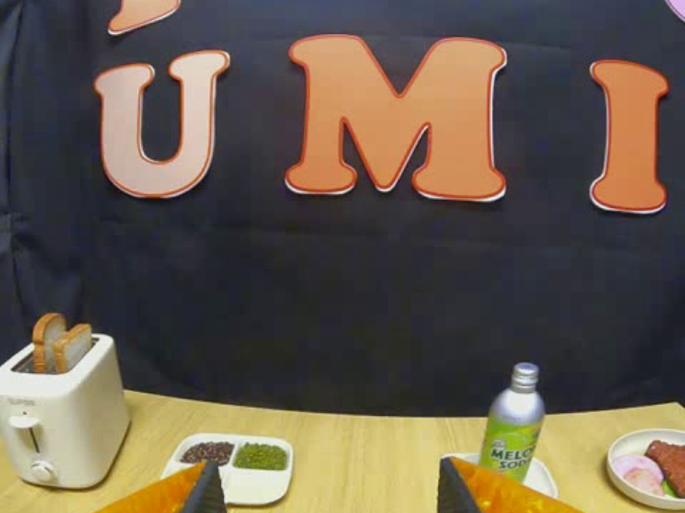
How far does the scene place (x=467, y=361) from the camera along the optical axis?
30.81 inches

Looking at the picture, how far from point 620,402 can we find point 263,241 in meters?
0.762

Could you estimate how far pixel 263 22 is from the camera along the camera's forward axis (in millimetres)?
722

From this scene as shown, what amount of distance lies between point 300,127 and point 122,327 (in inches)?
23.26

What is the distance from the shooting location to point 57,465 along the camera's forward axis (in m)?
0.435

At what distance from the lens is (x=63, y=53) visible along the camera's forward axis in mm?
786

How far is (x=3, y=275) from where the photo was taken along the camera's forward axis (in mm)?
817

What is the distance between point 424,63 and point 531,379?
56.9 cm

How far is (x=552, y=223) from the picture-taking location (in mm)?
712

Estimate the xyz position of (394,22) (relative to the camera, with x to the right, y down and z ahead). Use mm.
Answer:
(89, -451, 688)

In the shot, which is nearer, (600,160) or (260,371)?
(600,160)

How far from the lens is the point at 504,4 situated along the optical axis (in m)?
0.648

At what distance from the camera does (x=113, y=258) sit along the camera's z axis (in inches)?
34.15

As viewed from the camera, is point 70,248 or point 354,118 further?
point 70,248

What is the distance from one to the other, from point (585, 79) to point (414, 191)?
374mm

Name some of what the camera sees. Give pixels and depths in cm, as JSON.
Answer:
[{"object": "cream toaster", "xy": [59, 426], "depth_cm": 43.6}, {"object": "green bottle", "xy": [514, 426], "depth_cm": 44.6}, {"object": "round dish", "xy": [672, 469], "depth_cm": 42.9}, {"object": "small white tray", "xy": [234, 465], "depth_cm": 55.4}, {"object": "small white saucer", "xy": [541, 476], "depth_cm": 50.6}]

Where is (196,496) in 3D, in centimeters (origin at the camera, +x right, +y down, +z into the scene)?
(-4.2, 7.9, 11.3)

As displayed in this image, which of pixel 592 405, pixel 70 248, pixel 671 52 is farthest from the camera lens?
pixel 70 248
